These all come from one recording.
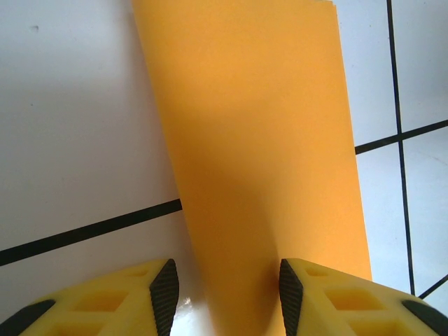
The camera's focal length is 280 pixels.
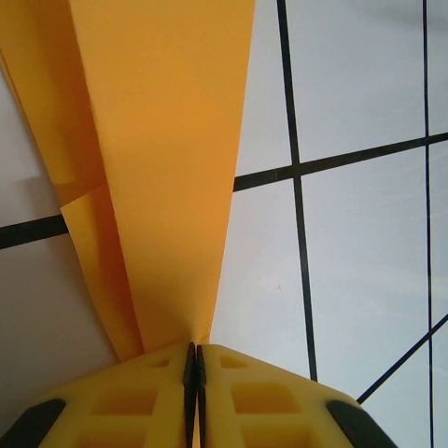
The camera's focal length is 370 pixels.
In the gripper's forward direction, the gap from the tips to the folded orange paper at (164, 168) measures 0.010 m.
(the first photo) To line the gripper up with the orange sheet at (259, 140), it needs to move 0.012 m to the right.
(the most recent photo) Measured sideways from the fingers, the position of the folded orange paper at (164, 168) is 0.007 m to the left.
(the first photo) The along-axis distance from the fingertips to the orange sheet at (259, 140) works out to 0.027 m.
